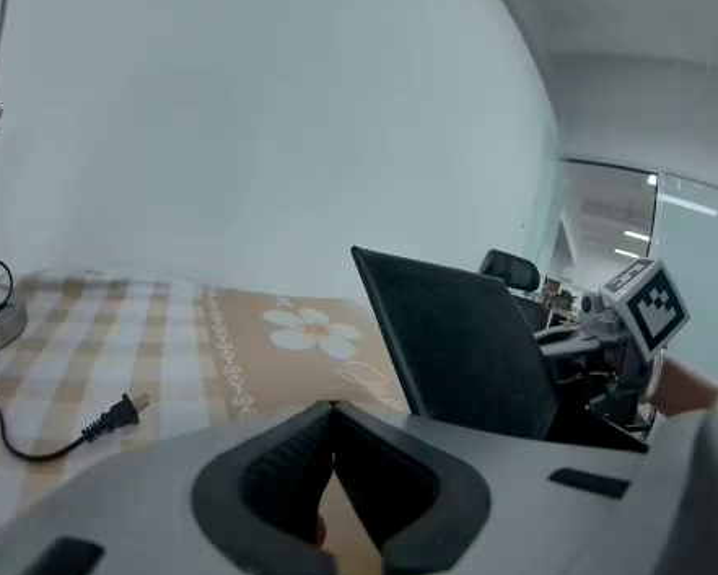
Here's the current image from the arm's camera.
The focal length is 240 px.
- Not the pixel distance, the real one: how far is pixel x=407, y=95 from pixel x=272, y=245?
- 56.3 cm.
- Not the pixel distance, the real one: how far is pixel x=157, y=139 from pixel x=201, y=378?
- 39.6 cm.
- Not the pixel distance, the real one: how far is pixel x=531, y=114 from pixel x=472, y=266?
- 111.3 cm.
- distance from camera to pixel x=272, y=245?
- 49.3 cm.
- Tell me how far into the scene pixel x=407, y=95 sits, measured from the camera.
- 58.3 cm.
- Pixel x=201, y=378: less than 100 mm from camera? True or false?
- False.
